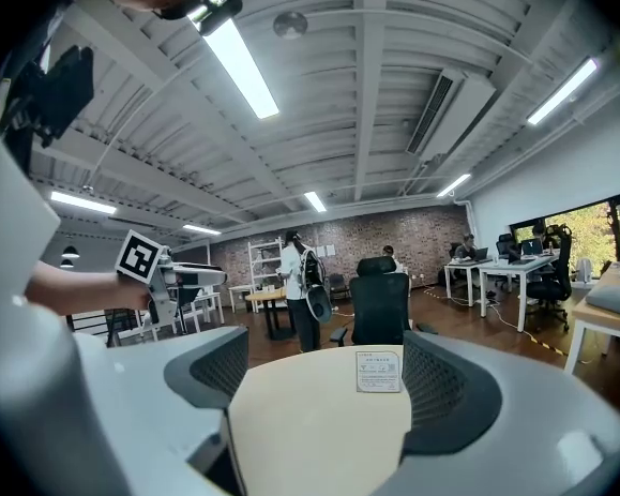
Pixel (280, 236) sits 4.78 meters from the camera.
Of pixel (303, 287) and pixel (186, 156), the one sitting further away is pixel (186, 156).
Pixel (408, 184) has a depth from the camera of 3.25 meters.
